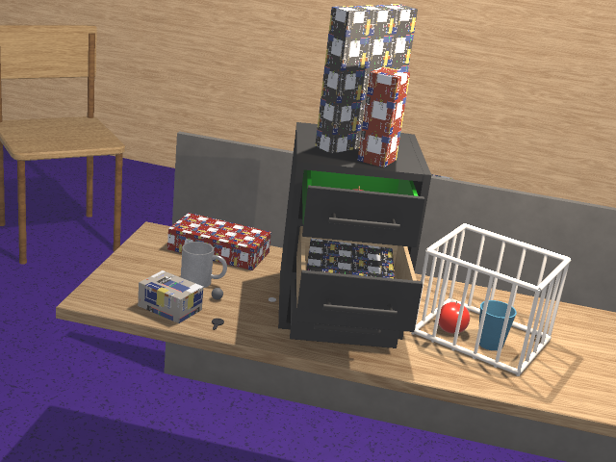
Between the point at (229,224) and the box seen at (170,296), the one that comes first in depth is the box seen at (170,296).
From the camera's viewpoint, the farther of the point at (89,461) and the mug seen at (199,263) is the point at (89,461).
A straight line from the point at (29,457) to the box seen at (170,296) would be 0.9 m long.
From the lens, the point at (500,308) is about 2.0 m away.
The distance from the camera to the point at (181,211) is 2.7 m.
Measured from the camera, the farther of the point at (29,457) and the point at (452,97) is the point at (452,97).
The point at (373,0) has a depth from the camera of 4.1 m.
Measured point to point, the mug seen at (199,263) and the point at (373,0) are 2.4 m apart.
